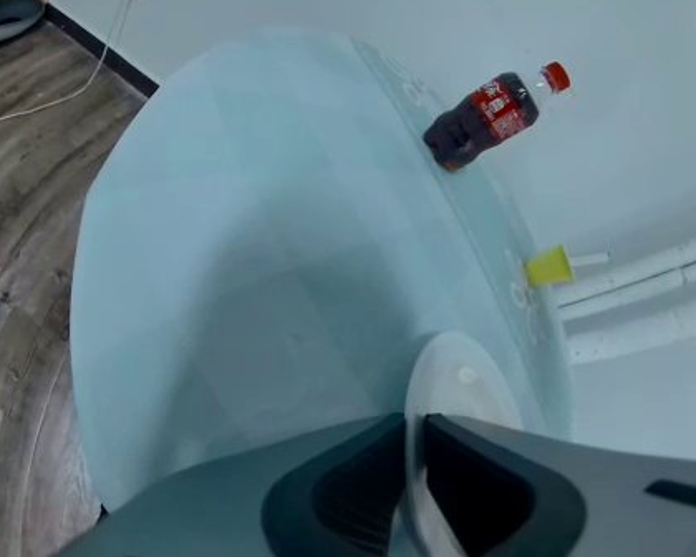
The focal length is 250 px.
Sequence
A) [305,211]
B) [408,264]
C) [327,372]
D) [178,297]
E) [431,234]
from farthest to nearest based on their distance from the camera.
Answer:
[431,234]
[408,264]
[305,211]
[327,372]
[178,297]

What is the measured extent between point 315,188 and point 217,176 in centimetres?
4.6

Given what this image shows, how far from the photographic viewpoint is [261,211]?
10.0 centimetres

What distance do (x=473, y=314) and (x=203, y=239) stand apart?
183 millimetres

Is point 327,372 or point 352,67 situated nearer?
point 327,372

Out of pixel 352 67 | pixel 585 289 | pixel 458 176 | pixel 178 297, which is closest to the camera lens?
pixel 178 297

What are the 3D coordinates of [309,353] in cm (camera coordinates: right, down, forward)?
(-1.5, 2.7, 9.1)

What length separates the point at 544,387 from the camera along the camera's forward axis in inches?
9.88

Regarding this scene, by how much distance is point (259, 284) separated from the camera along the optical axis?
9.0 centimetres

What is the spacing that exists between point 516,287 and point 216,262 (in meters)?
0.343

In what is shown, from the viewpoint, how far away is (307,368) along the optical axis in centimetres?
8.9

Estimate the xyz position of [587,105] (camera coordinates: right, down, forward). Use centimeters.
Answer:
(60.2, -49.6, 40.8)

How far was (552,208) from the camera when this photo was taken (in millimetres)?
662

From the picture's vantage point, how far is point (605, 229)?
61.9 cm

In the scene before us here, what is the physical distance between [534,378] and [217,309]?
1.073ft

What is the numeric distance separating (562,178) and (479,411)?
0.839 meters

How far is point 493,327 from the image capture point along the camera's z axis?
7.80 inches

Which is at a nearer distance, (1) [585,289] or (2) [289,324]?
(2) [289,324]

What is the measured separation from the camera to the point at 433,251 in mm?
175

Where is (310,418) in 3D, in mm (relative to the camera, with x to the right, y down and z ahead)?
(-15, 48, 81)

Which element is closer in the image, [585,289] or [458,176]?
[458,176]

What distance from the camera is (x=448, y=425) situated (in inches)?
3.37

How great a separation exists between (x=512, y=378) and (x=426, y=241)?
0.522 feet
